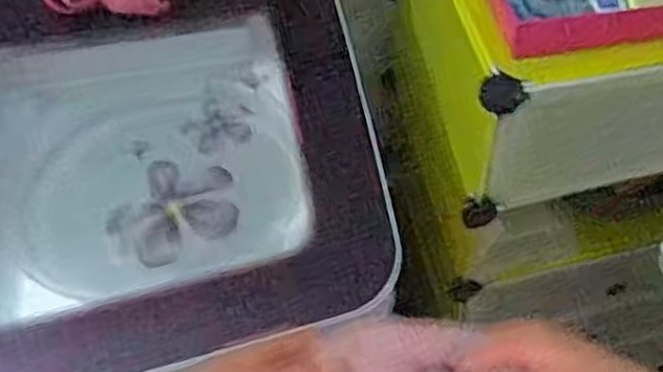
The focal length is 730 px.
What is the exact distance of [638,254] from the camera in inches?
35.32

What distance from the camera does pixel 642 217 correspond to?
901 millimetres

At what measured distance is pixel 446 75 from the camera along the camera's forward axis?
2.501 ft

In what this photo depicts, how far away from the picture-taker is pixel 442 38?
2.472 feet

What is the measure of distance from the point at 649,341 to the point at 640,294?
0.064 meters

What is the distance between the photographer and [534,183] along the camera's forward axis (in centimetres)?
96.6

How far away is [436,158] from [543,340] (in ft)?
1.739

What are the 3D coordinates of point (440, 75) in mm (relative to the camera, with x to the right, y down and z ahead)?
(119, -118, 772)

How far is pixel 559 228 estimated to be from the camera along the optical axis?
92.8 centimetres

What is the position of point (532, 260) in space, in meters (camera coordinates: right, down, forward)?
(0.267, 0.098, 0.933)

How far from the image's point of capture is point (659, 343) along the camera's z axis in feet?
2.954

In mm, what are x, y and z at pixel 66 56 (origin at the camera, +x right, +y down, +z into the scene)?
(-242, -123, 745)

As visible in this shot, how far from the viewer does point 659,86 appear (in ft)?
2.835

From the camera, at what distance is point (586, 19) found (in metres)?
0.614

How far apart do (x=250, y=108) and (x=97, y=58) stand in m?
0.192
